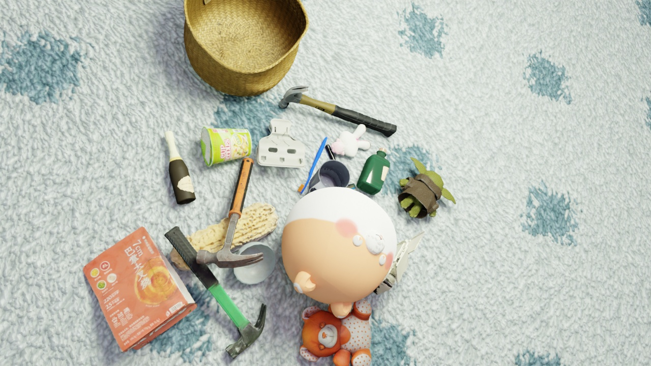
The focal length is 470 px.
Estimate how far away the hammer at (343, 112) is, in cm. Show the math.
Edges: (283, 95), (396, 126)
Real span across the view: about 32.2 cm
Span in the image = sqrt((396 - 283)^2 + (126 - 95)^2) = 117 px
Distance = focal length * real span / span in the image = 470 * 32.2 / 117 = 129.4 cm
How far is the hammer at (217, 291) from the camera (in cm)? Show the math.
Edges: (175, 226), (242, 352)
Real span across the view: about 31.8 cm
Span in the image = sqrt((242 - 175)^2 + (352 - 226)^2) = 143 px
Distance = focal length * real span / span in the image = 470 * 31.8 / 143 = 104.5 cm
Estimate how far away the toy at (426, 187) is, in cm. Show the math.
Edges: (411, 157), (454, 203)
Real span across the view: about 17.5 cm
Span in the image = sqrt((454 - 411)^2 + (203 - 157)^2) = 63 px
Distance = focal length * real span / span in the image = 470 * 17.5 / 63 = 130.6 cm
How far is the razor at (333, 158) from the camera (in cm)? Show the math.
Edges: (325, 145), (353, 188)
Real span across the view: about 14.0 cm
Span in the image = sqrt((353 - 325)^2 + (188 - 145)^2) = 51 px
Distance = focal length * real span / span in the image = 470 * 14.0 / 51 = 129.0 cm
